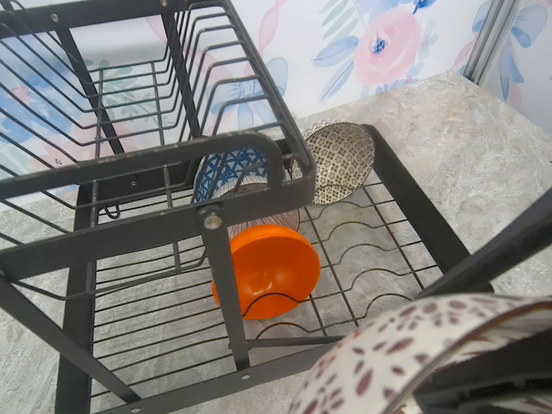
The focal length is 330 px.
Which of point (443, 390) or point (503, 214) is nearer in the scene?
point (443, 390)

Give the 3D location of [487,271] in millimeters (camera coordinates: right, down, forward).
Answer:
(72, 21, 111)

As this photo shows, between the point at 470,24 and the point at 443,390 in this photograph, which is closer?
the point at 443,390

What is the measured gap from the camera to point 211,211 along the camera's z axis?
14.6cm

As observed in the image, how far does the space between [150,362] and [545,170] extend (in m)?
0.628

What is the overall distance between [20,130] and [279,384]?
45.3cm

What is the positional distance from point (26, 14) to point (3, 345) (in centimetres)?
31.8

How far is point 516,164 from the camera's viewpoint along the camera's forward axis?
1.780 ft

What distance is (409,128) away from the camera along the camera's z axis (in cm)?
60.9

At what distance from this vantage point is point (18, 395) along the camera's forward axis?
1.059 feet

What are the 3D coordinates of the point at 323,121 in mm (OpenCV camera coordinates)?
(58, -94, 420)

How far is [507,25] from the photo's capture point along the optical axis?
678 millimetres

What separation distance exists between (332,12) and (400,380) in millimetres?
585

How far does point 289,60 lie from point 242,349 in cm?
45.7

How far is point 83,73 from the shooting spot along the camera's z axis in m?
0.349

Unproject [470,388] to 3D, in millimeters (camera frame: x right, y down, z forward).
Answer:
(54, 47, 87)

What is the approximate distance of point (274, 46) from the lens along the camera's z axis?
54.3 centimetres

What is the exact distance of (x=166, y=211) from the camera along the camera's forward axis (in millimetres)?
144

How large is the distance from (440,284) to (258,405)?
0.862ft

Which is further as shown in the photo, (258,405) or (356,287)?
(356,287)

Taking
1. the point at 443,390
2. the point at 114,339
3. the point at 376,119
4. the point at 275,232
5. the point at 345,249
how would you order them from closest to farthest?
the point at 443,390 < the point at 275,232 < the point at 114,339 < the point at 345,249 < the point at 376,119

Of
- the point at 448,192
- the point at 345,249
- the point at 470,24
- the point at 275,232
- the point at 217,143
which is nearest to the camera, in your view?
the point at 217,143

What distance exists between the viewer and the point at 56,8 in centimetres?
30.9
